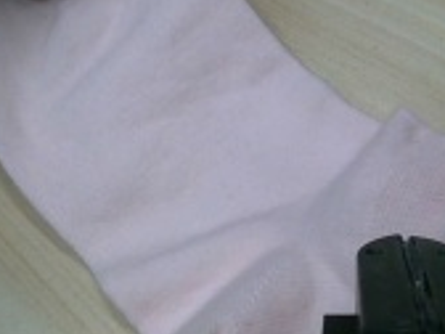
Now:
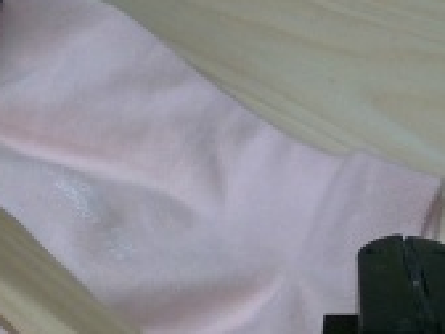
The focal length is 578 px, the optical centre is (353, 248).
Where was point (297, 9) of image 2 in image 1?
out of view
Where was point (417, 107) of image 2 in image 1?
out of view
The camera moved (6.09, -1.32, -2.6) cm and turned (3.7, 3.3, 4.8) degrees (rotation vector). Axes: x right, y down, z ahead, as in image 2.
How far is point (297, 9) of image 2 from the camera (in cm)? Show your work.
Same point in image 1: out of view, so can't triangulate
Depth by eye ~ 21.5 cm
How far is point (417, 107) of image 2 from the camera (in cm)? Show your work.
Same point in image 1: out of view, so can't triangulate
Depth by eye ~ 18.7 cm
